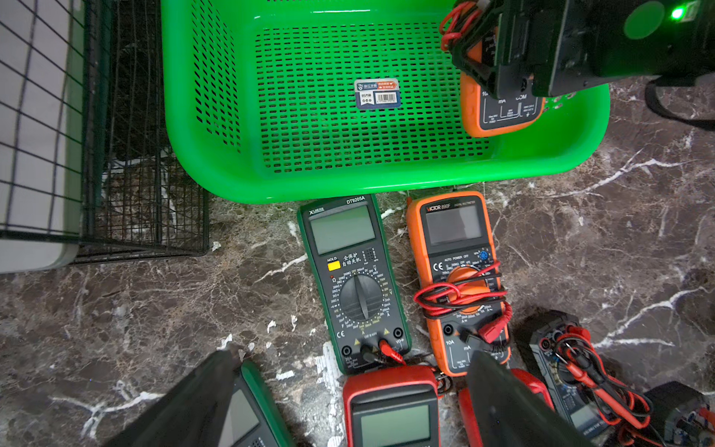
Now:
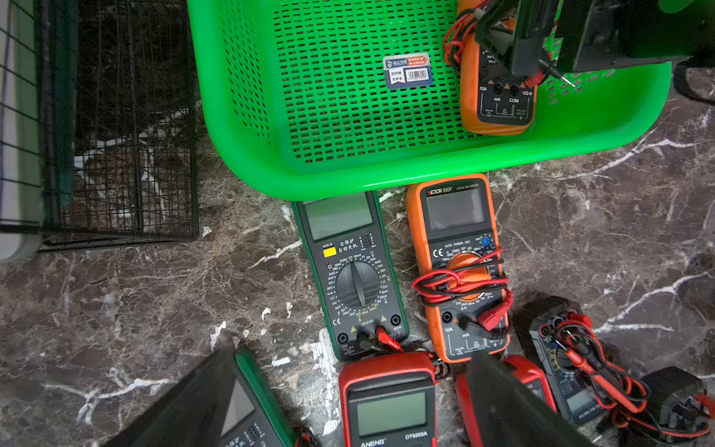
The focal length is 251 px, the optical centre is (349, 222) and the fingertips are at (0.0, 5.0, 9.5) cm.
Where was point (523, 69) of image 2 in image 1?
[506, 92]
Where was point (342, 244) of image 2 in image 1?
[346, 258]
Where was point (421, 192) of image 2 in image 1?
[421, 209]
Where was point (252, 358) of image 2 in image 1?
[257, 371]
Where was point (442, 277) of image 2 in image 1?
[442, 290]
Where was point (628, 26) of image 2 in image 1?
[597, 49]
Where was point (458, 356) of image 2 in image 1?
[460, 369]
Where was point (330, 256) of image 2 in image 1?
[334, 270]
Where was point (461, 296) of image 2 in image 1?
[461, 308]
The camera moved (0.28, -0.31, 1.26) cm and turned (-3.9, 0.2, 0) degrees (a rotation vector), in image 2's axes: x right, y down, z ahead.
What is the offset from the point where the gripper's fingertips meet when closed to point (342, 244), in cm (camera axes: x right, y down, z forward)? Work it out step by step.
Match in image 1: (346, 258)
Lens distortion: small
Without the rotation = (346, 258) rotated by (3.9, -0.2, 0) degrees = (345, 241)
Disparity in x = 345 - 342 = 3 px, too small to triangulate
Estimated depth ≈ 24.9 cm
Right of the camera ≈ -0.7 cm
Down from the camera ≈ 2.0 cm
Offset = (right, down, depth) - fingertips = (-0.7, 2.0, 24.9) - (0.0, 5.0, 9.5) = (-0.7, -3.0, 15.4) cm
Is that point where the fingertips would close? no
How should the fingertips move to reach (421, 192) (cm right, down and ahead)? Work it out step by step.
Match in image 1: (421, 209)
Lens distortion: small
Without the rotation = (421, 209) rotated by (3.9, -0.2, 0) degrees = (420, 192)
Disparity in x = 420 - 421 = -1 px, too small to triangulate
Estimated depth ≈ 24.2 cm
Right of the camera ≈ 7.0 cm
Down from the camera ≈ -2.7 cm
Offset = (right, down, depth) - fingertips = (7.0, -2.7, 24.2) - (0.0, 5.0, 9.5) = (7.0, -7.7, 14.7) cm
Is that point where the fingertips would close? no
